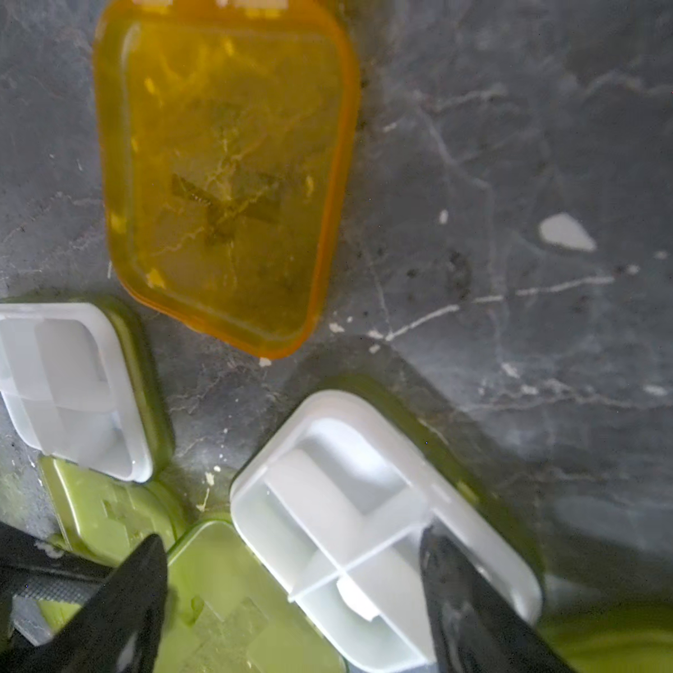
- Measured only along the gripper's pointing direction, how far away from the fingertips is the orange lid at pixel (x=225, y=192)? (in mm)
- around 43 millimeters
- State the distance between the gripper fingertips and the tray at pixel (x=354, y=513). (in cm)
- around 1.8 centimeters
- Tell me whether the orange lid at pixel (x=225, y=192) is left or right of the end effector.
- left
